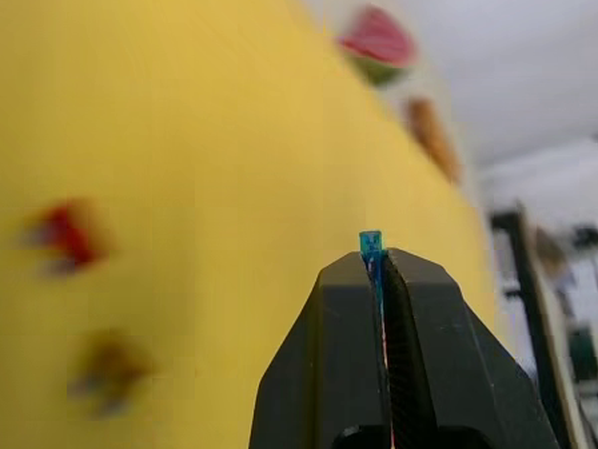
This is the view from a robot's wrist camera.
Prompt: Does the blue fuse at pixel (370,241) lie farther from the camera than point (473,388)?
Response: Yes

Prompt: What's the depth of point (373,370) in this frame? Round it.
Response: 6 cm

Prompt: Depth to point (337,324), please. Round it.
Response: 7 cm

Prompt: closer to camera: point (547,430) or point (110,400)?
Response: Point (547,430)

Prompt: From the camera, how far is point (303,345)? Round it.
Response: 7 cm

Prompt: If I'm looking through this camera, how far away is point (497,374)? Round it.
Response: 6 cm

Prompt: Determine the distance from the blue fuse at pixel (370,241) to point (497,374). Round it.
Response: 4 cm

